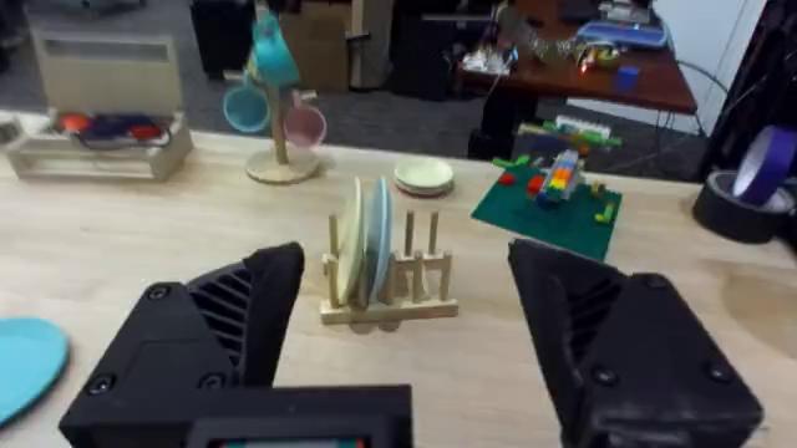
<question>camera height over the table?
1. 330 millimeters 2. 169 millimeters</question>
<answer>1.</answer>
